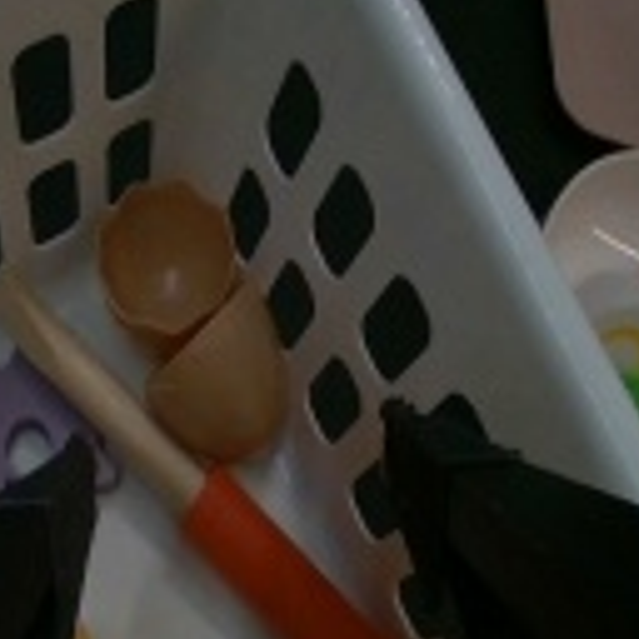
The range from the camera to pixel (17, 172) is 0.205 m.
In the comparison between pixel (581, 391) and pixel (122, 262), the closer to the camera is pixel (581, 391).
The camera sees pixel (32, 361) at a depth of 0.229 m.
Looking through the camera, pixel (456, 177) is about 0.170 m away.
In this image, the depth of pixel (257, 67) is roughly 0.206 m.
